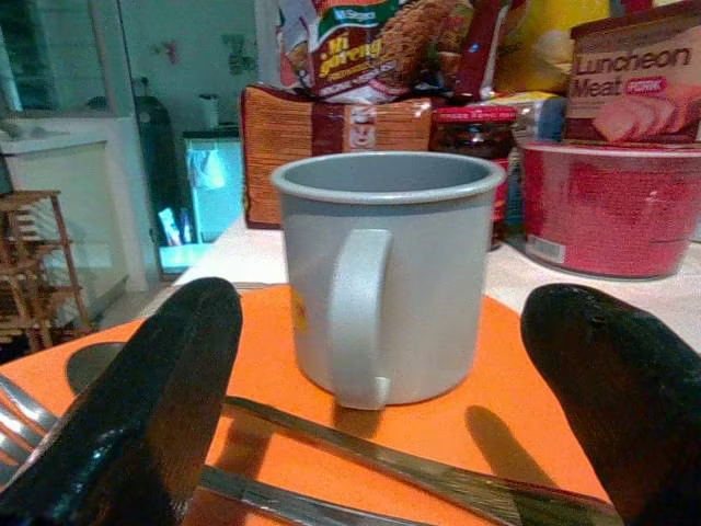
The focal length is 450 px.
Give me the depth of the spot at [688, 98].
=> ~247 mm
How far off is the knife at [438, 481] from whoever took this picture?
=> ~121 mm
How far is the spot at [20, 396] from where the picture was taken?
=> ~151 mm
Please tell me the depth of the spot at [473, 401] as seen from the camera.
=> ~152 mm
